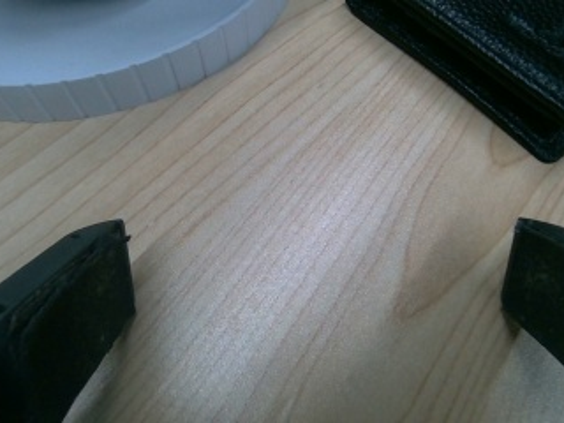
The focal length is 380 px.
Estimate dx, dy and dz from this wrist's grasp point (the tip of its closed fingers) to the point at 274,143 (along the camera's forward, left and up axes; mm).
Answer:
(3, 11, 28)

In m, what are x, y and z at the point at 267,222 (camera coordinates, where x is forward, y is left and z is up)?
(0.104, 0.004, -0.003)

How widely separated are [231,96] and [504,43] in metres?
0.08

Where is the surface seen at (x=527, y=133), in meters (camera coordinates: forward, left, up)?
(0.115, -0.073, 0.023)

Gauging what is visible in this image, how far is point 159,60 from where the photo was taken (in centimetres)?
11.5

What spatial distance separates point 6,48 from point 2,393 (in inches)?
4.32

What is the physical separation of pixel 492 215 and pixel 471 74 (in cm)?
4.8

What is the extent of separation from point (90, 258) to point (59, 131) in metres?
0.07

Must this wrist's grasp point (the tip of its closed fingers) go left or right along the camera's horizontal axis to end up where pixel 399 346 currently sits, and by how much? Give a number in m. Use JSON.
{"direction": "right", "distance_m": 0.020}

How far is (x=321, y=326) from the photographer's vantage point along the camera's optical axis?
0.303 feet

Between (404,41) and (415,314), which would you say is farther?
(404,41)

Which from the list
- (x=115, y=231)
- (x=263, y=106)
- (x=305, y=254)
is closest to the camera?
(x=115, y=231)

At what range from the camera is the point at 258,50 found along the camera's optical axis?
134 millimetres

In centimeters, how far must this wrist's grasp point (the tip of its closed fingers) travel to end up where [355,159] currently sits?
2.7

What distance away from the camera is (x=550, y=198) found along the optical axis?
0.357ft

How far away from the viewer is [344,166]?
0.370 feet

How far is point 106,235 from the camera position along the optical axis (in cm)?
7.3

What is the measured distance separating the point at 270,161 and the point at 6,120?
85mm

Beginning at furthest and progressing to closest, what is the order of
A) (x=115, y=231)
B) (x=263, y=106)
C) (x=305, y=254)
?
(x=263, y=106) > (x=305, y=254) > (x=115, y=231)

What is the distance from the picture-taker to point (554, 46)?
0.368ft

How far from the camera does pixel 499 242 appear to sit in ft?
0.34

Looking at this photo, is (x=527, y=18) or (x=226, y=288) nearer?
(x=226, y=288)

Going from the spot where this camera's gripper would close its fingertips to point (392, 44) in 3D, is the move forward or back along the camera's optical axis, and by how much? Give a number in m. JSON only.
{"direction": "forward", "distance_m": 0.022}

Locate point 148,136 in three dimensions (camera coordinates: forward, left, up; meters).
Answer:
(0.117, 0.041, 0.023)

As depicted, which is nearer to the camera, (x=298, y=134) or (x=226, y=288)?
(x=226, y=288)

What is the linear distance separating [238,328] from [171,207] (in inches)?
1.52

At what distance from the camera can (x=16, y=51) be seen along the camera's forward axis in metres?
0.12
